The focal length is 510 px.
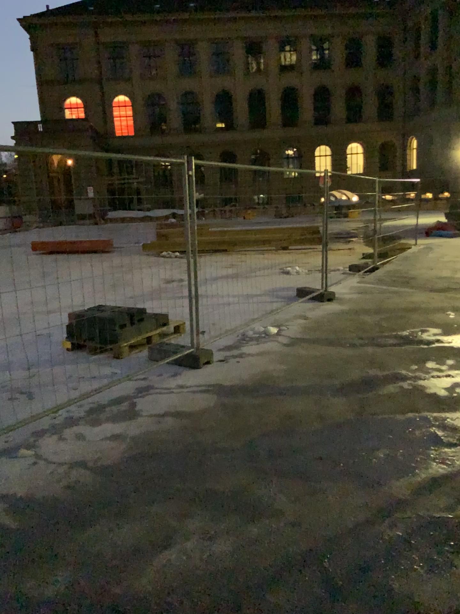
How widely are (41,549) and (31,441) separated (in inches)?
45.9

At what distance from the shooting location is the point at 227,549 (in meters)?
2.32

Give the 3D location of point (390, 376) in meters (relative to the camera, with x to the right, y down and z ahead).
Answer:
(1.41, 0.67, 4.43)

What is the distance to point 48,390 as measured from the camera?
4234 mm

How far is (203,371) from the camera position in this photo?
467 centimetres

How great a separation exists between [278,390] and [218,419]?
2.33 feet

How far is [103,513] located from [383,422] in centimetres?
199

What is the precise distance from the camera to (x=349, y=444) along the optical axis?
3.27m

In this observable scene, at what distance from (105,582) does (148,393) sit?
213 centimetres

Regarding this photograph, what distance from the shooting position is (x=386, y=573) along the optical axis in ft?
7.03

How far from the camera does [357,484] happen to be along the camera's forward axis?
2803 millimetres

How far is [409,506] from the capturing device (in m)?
2.59

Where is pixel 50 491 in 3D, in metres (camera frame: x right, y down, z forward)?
(-0.99, 1.06, 2.82)

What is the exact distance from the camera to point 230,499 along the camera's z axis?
271 cm

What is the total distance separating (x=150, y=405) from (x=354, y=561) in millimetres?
2136

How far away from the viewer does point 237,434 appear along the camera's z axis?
347 cm

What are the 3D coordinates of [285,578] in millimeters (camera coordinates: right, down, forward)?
(237, 1169, 2137)

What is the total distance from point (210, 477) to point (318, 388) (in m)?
1.57
